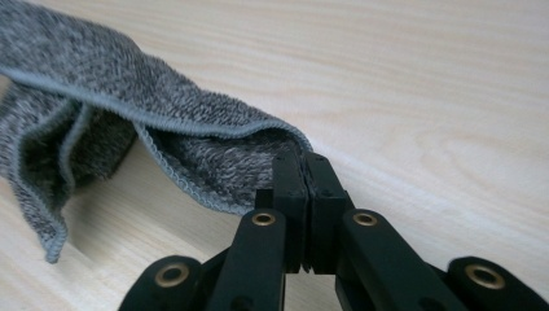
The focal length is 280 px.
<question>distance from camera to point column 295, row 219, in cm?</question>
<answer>7.9 centimetres.</answer>
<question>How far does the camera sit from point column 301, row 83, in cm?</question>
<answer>19.0 centimetres.</answer>
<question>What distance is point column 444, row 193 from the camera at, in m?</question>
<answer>0.139 metres.</answer>
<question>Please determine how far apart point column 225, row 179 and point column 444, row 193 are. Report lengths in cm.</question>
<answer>10.8 centimetres.</answer>
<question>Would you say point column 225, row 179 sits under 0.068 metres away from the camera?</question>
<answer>No.</answer>
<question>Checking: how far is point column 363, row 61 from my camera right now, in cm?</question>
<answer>19.4 centimetres.</answer>
